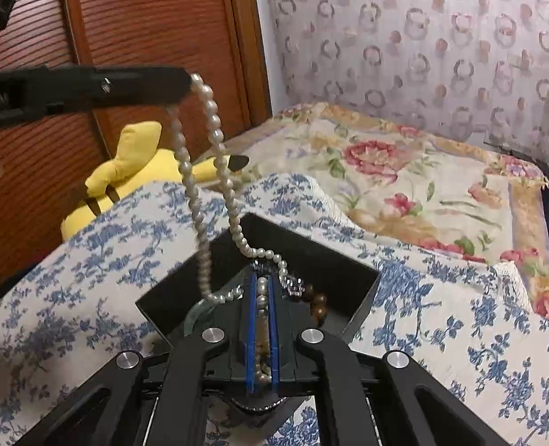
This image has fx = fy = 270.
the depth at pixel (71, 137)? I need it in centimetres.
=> 66.6 centimetres
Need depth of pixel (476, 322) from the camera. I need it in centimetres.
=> 18.1 centimetres
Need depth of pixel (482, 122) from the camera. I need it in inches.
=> 53.4 inches
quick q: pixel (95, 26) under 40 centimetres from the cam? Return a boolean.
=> false
